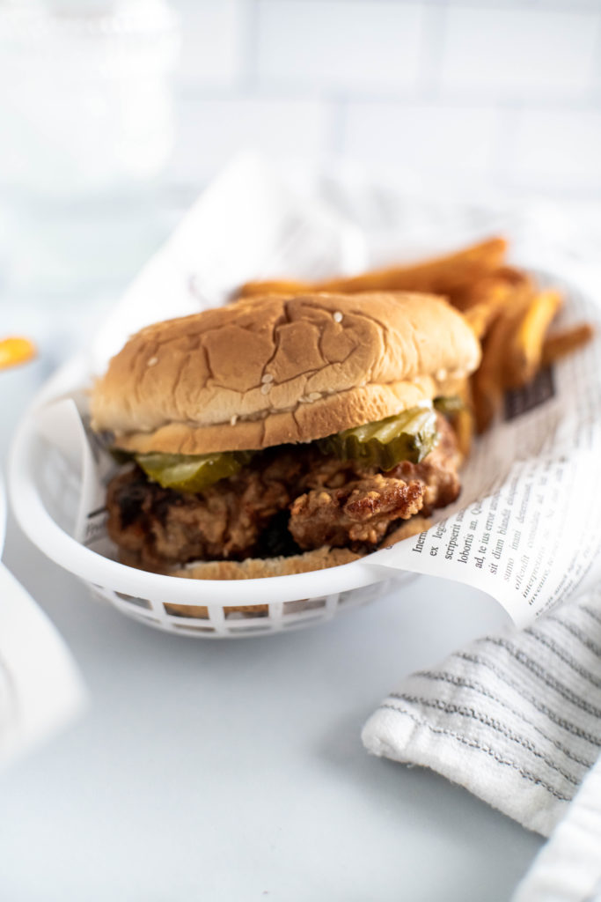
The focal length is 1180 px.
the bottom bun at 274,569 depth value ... 32.6 cm
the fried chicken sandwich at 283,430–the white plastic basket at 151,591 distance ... 5.7 cm
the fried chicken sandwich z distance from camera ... 32.5 cm
